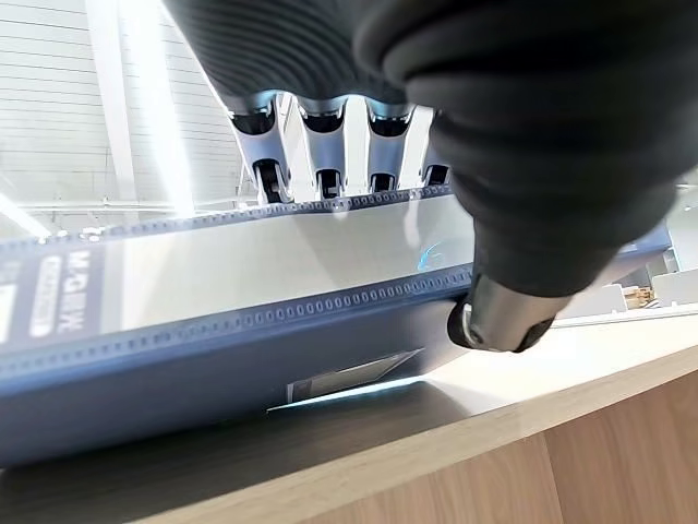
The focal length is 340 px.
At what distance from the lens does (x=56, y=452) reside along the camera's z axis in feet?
0.50

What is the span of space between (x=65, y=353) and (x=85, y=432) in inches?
2.79

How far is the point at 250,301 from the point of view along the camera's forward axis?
102 mm

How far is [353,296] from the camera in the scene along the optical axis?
0.10 metres

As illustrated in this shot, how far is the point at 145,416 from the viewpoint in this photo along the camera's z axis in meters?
0.14

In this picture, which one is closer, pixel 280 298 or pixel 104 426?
pixel 280 298

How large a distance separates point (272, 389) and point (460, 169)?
134 millimetres

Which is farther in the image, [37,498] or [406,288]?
[37,498]

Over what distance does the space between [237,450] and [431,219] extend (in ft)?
0.48

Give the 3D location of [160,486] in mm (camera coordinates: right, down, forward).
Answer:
(-80, 84, 140)

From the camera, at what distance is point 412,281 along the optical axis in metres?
0.11

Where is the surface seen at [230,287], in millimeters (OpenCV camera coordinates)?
(-38, 2, 102)

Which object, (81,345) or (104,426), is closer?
(81,345)

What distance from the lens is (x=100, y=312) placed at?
0.09 m

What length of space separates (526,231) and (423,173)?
77 millimetres

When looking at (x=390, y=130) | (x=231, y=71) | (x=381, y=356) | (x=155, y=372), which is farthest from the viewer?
(x=381, y=356)

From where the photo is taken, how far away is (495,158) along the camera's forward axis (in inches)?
2.48

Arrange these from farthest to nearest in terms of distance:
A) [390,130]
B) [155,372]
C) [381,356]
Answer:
[381,356] > [390,130] > [155,372]

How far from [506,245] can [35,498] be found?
209 mm

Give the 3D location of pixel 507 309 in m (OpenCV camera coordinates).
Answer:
(0.038, 0.007, 0.085)

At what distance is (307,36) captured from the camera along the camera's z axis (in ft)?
0.24

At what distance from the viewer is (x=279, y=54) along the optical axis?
76 millimetres

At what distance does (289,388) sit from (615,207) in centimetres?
15.4
